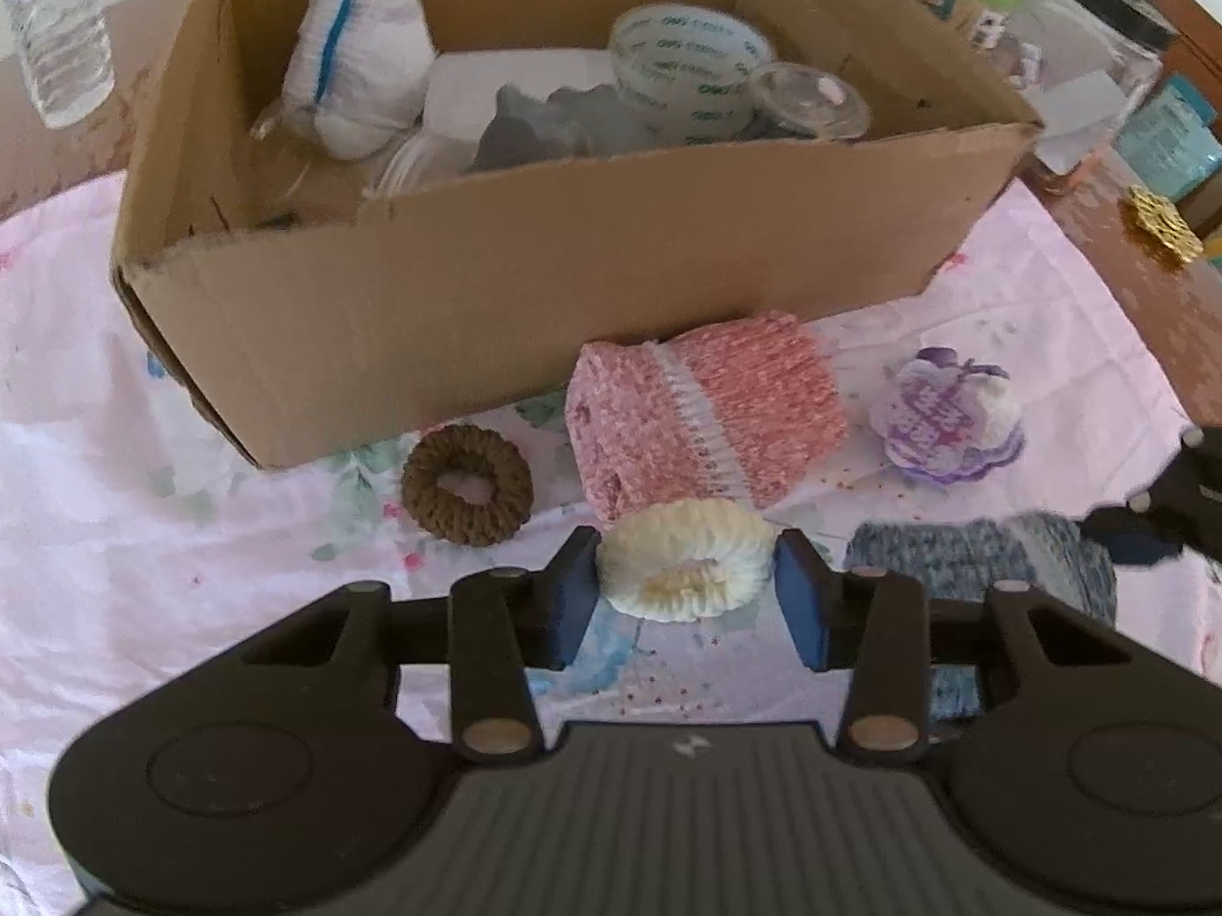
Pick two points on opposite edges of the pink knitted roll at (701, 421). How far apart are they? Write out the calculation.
Real span ≈ 8.7 cm
Edges: (572, 443), (838, 399)
Apparent span = √((838 − 572)² + (443 − 399)²) = 270 px
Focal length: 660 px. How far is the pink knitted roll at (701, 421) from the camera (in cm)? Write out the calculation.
Distance = focal length × real span ÷ apparent span = 660 × 8.7 ÷ 270 = 21.3 cm
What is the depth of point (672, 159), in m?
0.14
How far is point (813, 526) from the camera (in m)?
0.22
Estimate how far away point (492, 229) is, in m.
0.14
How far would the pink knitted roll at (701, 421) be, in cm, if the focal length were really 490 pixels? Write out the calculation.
Distance = focal length × real span ÷ apparent span = 490 × 8.7 ÷ 270 = 15.8 cm
